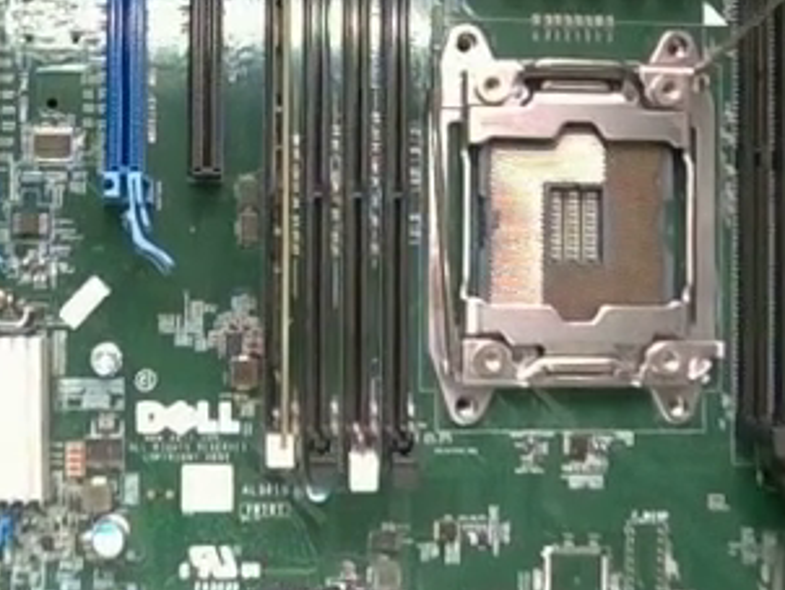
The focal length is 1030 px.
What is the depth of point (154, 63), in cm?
26.4
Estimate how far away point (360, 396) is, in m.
0.262
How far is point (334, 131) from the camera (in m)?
0.264
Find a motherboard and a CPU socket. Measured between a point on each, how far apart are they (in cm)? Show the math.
Motherboard: pixel (334, 217), depth ≈ 26.4 cm
CPU socket: pixel (570, 219), depth ≈ 26.7 cm
Difference in the image plane ≈ 6.2 cm
Depth difference = 26.7 - 26.4 = 0.3 cm
Straight-line distance = sqrt(difference in the image plane^2 + depth difference^2) = sqrt(6.2^2 + 0.3^2) = 6.2 cm
